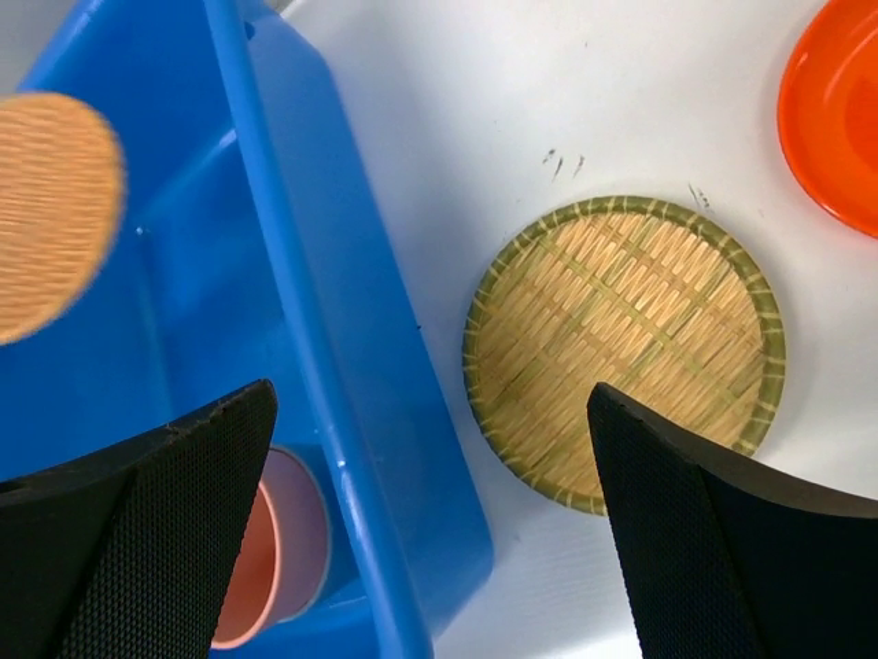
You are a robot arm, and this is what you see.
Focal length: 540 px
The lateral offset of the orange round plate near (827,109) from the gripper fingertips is 19 cm to the right.
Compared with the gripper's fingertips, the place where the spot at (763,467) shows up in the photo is lower.
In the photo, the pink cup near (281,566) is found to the left of the gripper.
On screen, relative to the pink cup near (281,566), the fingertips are higher.
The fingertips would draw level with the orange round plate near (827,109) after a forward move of 17 cm.
